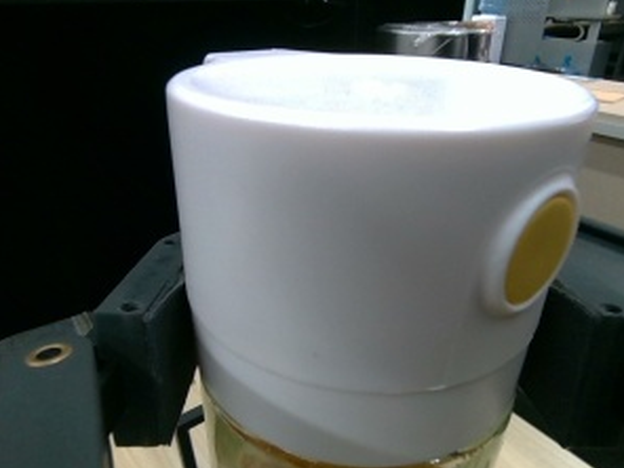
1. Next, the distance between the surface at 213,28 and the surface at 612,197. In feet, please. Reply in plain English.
The straight-line distance between the surface at 213,28 and the surface at 612,197 is 4.4 ft.
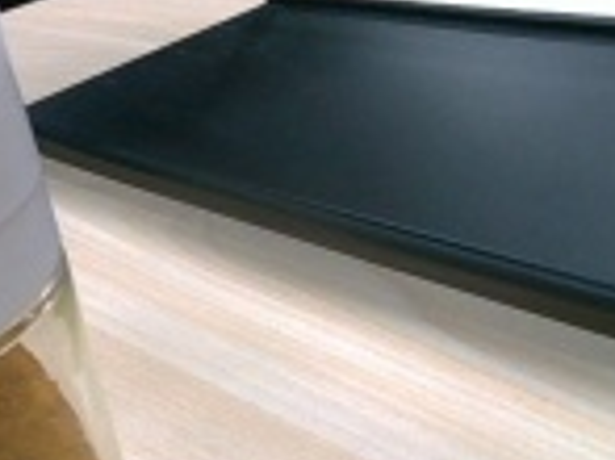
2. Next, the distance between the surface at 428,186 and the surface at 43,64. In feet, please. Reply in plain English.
The straight-line distance between the surface at 428,186 and the surface at 43,64 is 1.0 ft.
